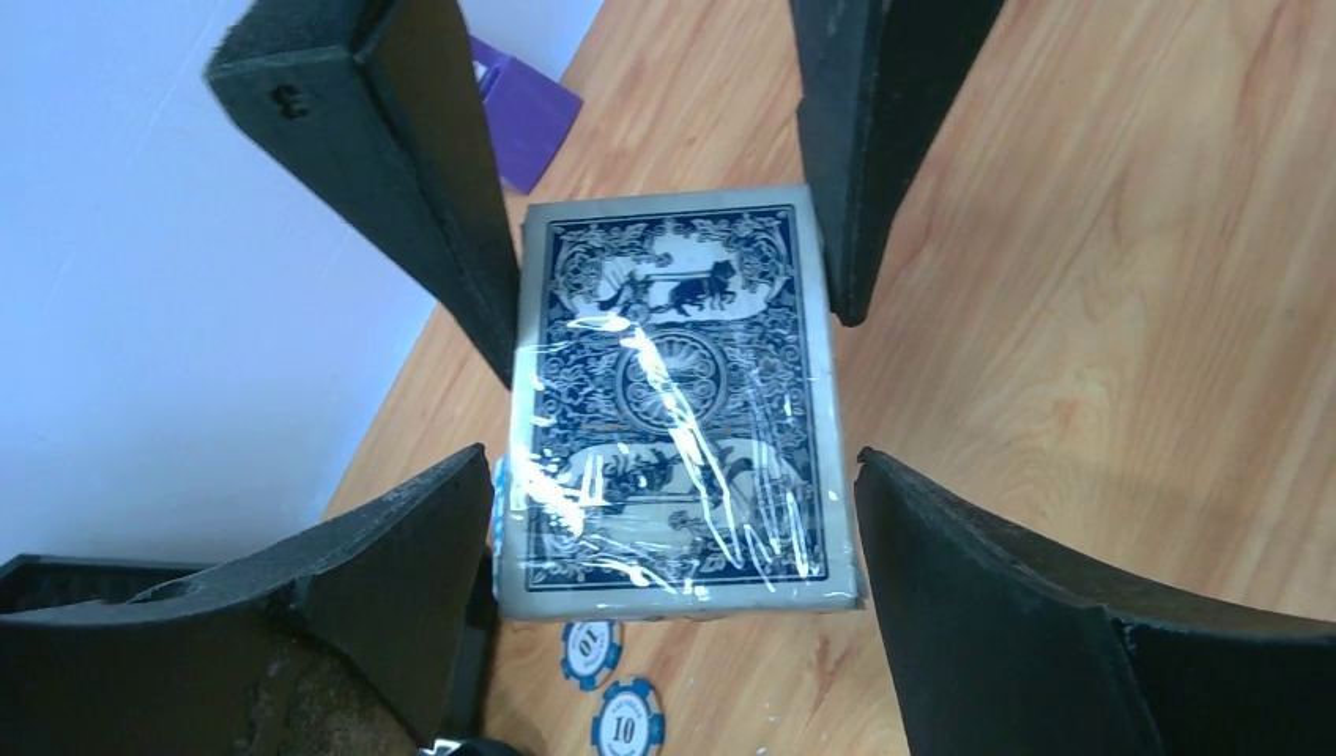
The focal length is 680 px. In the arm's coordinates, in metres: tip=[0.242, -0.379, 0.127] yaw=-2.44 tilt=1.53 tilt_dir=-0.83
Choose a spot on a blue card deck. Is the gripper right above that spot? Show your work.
Blue card deck: at (676, 402)
Going straight down, the gripper lands at: (674, 463)
Error right in the picture ≈ 0.017 m
Error up in the picture ≈ 0.000 m
Picture right, in the arm's axes = (cos(yaw), sin(yaw)) = (cos(-2.44), sin(-2.44)) = (-0.764, -0.645)
Picture up, in the arm's axes = (-sin(yaw), cos(yaw)) = (0.645, -0.764)
Move = error right × picture right + error up × picture up = 0.017 × (-0.764, -0.645) + 0.000 × (0.645, -0.764) = (-0.013, -0.011) m
Target = tip + move = (0.242, -0.379) + (-0.013, -0.011) = (0.229, -0.390) m
Distance to move = √((-0.013)² + (-0.011)²) = 0.017 m
Lined up (within 0.02 m)? 0.017 < 0.02, so yes
